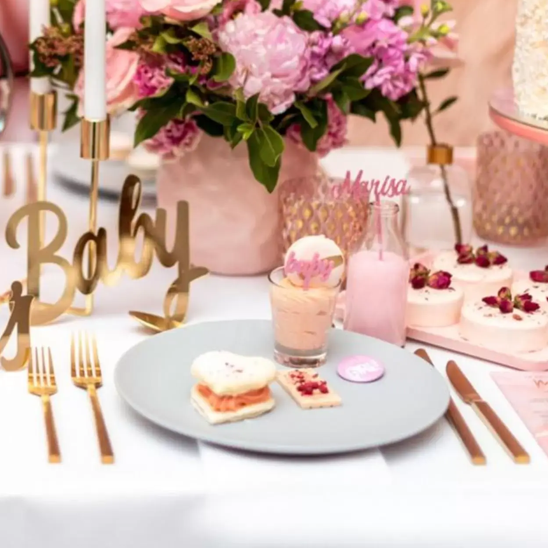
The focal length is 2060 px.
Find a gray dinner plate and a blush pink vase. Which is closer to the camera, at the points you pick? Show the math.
Gray dinner plate: pixel (286, 422), depth: about 156.4 cm
Blush pink vase: pixel (231, 205), depth: about 187.7 cm
Comparison: 156.4 < 187.7
Closer: gray dinner plate
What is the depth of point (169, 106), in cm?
181.9
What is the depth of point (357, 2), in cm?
183.0
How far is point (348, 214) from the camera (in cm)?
182.6
